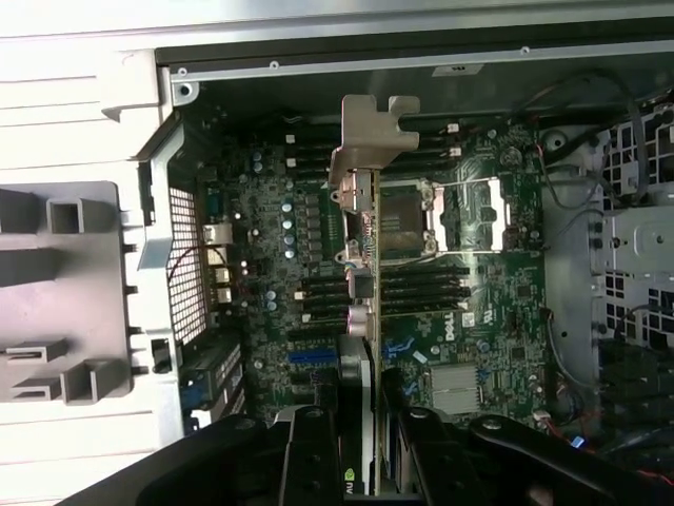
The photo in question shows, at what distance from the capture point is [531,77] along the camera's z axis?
0.269m

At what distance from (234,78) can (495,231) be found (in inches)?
9.00

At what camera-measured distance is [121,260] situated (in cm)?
39.3

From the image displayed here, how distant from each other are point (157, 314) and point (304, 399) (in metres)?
0.197

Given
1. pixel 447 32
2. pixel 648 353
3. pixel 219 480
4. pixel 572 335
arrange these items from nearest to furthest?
pixel 219 480 < pixel 447 32 < pixel 648 353 < pixel 572 335

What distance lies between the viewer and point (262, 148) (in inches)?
14.65

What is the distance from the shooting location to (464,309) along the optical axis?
0.367 meters

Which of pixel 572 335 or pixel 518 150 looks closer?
pixel 518 150

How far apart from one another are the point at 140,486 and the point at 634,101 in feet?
1.183

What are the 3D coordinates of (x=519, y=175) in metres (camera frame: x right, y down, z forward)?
(0.169, -0.076, 0.380)

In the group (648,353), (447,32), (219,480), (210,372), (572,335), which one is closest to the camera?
(219,480)

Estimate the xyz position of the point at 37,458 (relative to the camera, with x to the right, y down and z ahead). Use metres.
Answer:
(-0.293, 0.196, 0.402)

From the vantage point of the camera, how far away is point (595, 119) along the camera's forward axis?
0.387 meters

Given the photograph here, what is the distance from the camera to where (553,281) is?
0.399 metres

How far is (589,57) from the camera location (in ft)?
0.760

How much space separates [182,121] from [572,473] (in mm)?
240

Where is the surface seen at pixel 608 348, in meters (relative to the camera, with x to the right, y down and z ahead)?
(0.223, 0.074, 0.336)

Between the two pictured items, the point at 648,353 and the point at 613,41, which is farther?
the point at 648,353

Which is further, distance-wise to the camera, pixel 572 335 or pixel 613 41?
pixel 572 335

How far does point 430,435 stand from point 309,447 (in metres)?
0.028

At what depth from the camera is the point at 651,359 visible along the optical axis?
0.317m

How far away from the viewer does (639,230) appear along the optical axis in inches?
11.96

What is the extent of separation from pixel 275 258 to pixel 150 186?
153mm
